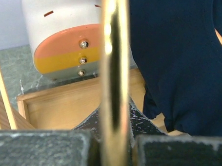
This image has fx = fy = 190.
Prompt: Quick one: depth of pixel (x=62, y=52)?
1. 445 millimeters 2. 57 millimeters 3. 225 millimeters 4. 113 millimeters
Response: 1

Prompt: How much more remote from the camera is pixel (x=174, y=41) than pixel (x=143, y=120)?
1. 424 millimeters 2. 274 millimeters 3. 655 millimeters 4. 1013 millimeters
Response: 2

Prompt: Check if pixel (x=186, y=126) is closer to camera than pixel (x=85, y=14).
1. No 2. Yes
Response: 1

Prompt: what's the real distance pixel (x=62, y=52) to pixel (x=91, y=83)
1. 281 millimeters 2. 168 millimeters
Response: 2

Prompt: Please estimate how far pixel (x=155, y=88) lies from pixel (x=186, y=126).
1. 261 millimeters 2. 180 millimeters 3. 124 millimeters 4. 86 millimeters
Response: 3

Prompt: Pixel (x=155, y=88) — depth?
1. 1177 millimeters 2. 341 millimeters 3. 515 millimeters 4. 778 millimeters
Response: 3

